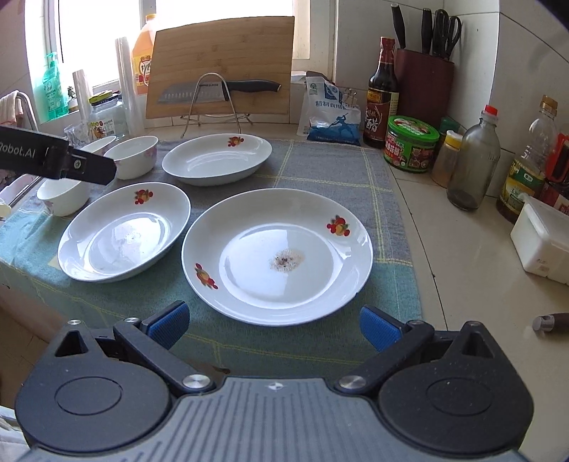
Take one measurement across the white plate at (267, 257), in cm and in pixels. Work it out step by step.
Physical span ~ 17.7 cm
Edges: (181, 257), (372, 257)
Span in pixels = 372 - 181 = 191 px
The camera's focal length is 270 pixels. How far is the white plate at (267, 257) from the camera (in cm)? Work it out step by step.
Depth = focal length * physical span / span in pixels = 270 * 17.7 / 191 = 25.0 cm
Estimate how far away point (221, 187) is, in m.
0.39
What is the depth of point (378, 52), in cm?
46.6
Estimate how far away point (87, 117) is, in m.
0.58
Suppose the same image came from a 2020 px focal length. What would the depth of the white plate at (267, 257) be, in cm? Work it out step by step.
Depth = focal length * physical span / span in pixels = 2020 * 17.7 / 191 = 187.2 cm
